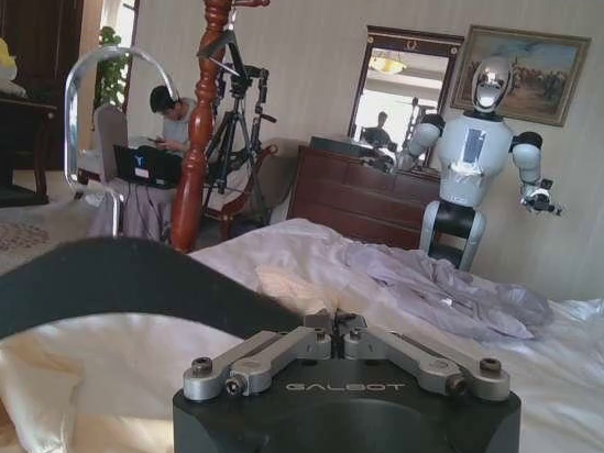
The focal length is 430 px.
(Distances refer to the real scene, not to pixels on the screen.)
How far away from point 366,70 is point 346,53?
25.4 centimetres

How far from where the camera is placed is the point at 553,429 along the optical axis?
666 mm

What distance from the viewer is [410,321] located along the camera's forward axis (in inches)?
40.07

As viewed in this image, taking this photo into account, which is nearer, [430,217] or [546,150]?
[430,217]

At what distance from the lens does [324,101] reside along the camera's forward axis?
3647 millimetres

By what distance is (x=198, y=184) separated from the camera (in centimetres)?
145.2

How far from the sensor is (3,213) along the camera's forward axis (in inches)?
119.67

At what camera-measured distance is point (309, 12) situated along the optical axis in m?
3.59

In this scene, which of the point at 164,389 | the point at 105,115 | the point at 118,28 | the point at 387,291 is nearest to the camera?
the point at 164,389

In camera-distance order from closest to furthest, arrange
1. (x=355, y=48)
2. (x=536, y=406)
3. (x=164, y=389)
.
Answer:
1. (x=164, y=389)
2. (x=536, y=406)
3. (x=355, y=48)

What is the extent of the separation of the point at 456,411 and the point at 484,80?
6.067 feet

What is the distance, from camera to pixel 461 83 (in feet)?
10.56

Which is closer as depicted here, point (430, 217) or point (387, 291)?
point (387, 291)

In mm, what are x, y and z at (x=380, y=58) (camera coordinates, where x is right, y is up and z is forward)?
(621, 1331, 3386)

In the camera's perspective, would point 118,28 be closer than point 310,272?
No

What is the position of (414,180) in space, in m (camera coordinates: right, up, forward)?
(0.794, 0.323, 3.028)

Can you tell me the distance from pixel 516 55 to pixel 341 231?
1.81m

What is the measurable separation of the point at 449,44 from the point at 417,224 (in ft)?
4.57

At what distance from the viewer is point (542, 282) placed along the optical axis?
3.22 meters

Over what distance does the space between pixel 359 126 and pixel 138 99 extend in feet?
7.55

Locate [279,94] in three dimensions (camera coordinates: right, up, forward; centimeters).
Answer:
(-19.1, 116.7, 378.5)

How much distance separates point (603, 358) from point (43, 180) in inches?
148.80

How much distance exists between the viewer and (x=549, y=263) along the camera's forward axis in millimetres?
3189
